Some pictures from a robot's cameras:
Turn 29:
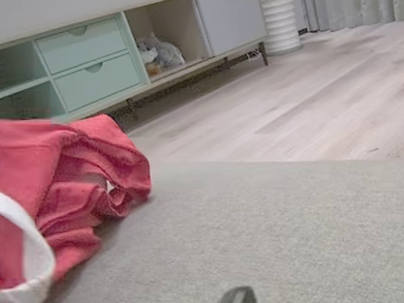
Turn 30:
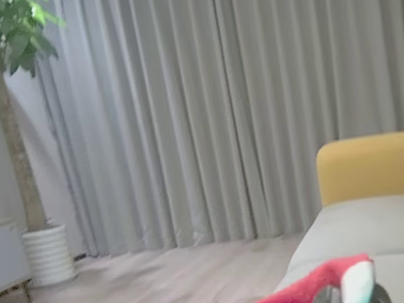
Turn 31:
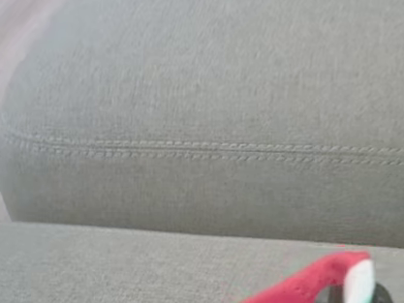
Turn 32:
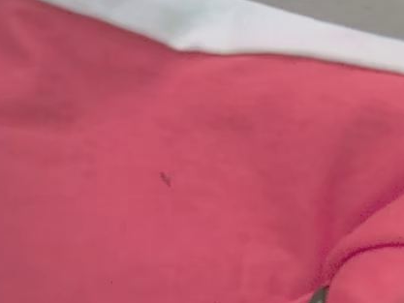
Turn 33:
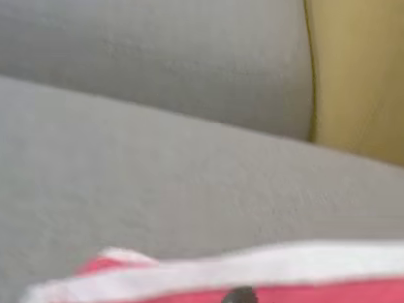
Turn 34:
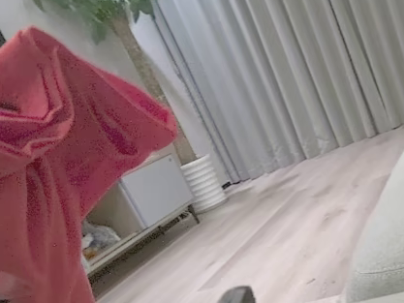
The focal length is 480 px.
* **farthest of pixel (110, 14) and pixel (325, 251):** pixel (110, 14)
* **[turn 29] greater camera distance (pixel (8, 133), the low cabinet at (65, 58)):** the low cabinet at (65, 58)
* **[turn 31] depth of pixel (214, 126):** 0.36 m
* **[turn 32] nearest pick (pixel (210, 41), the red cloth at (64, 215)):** the red cloth at (64, 215)
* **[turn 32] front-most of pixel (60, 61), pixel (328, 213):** pixel (328, 213)
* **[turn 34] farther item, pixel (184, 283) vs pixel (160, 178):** pixel (160, 178)
